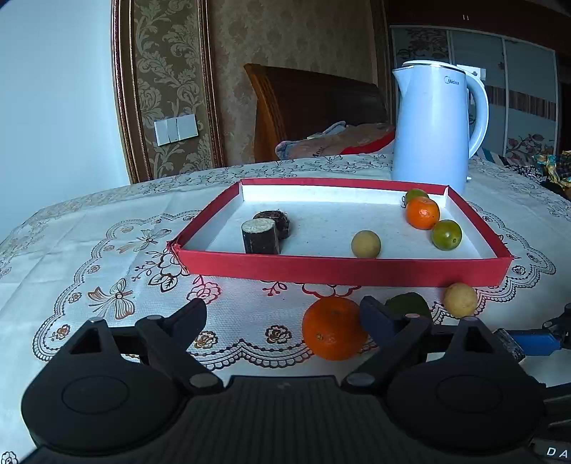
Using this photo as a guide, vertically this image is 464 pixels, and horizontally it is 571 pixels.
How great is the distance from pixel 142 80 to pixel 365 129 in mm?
1327

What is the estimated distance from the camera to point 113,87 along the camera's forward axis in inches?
24.82

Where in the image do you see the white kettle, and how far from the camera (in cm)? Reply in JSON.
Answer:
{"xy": [435, 125], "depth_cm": 35.8}

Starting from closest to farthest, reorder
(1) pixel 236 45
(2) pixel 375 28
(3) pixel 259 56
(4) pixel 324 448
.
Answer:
(4) pixel 324 448 → (1) pixel 236 45 → (3) pixel 259 56 → (2) pixel 375 28

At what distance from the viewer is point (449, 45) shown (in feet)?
7.303

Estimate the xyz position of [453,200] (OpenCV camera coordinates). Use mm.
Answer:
(239, -52, 318)

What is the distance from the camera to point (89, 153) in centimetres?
67.5

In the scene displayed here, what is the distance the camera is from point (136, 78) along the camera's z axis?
675 millimetres

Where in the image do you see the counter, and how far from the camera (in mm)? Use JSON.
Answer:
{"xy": [71, 250], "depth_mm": 311}

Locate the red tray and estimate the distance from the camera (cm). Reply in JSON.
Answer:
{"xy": [339, 270], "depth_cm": 21.3}

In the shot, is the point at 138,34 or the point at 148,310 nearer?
the point at 148,310

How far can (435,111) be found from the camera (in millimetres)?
349

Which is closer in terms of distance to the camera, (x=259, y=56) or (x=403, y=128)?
(x=403, y=128)

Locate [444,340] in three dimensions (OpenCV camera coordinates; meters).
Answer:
(0.060, 0.038, 0.080)

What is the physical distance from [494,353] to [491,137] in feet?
12.305

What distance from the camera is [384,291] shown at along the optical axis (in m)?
0.213

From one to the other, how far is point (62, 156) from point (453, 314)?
100.8 centimetres

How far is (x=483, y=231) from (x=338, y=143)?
104.6 cm

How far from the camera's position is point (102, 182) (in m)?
0.740

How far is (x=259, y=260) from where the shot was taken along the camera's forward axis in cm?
21.9
